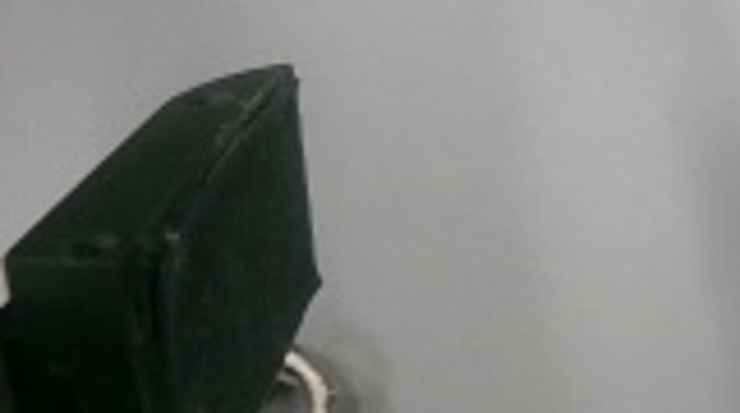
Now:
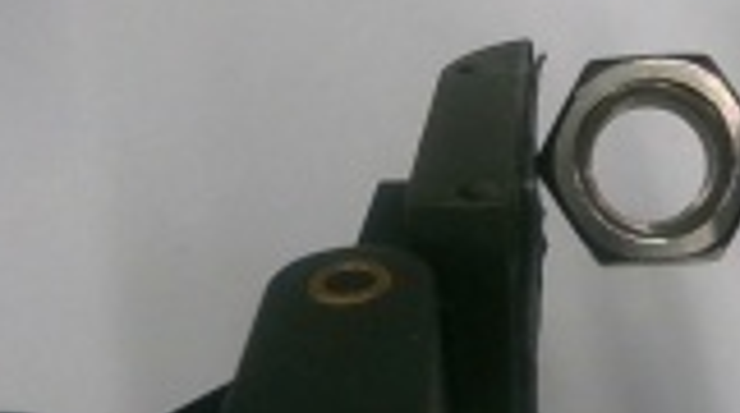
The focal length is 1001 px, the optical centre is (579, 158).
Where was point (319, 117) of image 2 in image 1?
[480, 260]
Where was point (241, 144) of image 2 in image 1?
[403, 282]
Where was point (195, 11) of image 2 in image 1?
[362, 147]
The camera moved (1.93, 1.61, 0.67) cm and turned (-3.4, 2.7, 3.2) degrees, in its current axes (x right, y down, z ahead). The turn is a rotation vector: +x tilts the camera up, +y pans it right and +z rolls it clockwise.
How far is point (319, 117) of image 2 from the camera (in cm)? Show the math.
In image 1: (480, 260)
Lens distortion: small
Corrected for the turn = (480, 260) rotated by (3.4, -2.7, -3.2) degrees = (437, 207)
Parallax in x = 437 − 319 = 118 px
Pixels from centre = 437 − 579 = -142 px
Depth = (focal length × move right − pixels from centre × move ahead) / parallax = (1001 × 1.93 − (-142) × 0.67) / 118 = (1931.93 − (-95.14)) / 118 = 2027.07 / 118 = 17.2 cm
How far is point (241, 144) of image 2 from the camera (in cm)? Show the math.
In image 1: (403, 282)
Lens distortion: small
Corrected for the turn = (403, 282) rotated by (3.4, -2.7, -3.2) degrees = (361, 234)
Parallax in x = 361 − 241 = 120 px
Pixels from centre = 361 − 579 = -218 px
Depth = (focal length × move right − pixels from centre × move ahead) / parallax = (1001 × 1.93 − (-218) × 0.67) / 120 = (1931.93 − (-146.06)) / 120 = 2077.99 / 120 = 17.3 cm
